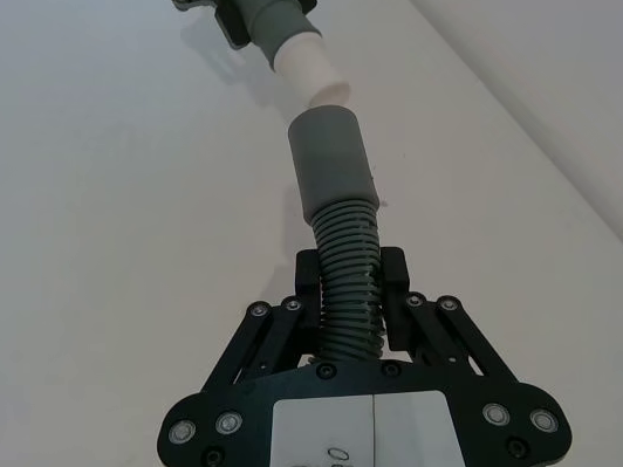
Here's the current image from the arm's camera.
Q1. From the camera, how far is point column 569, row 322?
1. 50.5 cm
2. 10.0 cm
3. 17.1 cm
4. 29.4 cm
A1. 4

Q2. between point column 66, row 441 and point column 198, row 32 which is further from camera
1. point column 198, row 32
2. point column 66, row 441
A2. 1

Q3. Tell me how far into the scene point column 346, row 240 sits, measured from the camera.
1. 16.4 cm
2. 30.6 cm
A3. 1

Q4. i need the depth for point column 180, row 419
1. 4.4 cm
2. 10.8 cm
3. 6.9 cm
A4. 2

